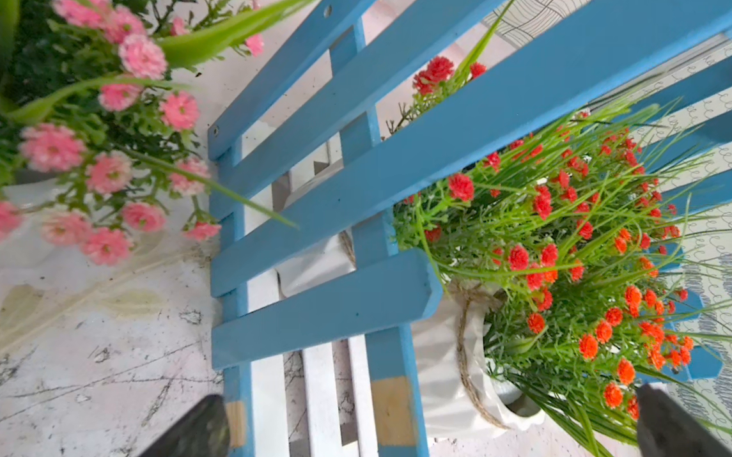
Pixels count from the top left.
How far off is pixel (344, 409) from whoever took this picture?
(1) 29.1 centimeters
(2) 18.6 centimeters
1
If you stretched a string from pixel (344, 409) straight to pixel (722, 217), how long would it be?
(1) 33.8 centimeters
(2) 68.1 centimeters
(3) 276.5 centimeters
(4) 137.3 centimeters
2
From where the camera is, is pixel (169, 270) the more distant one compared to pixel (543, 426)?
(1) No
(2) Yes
1
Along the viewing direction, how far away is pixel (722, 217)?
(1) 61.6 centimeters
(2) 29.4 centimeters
1
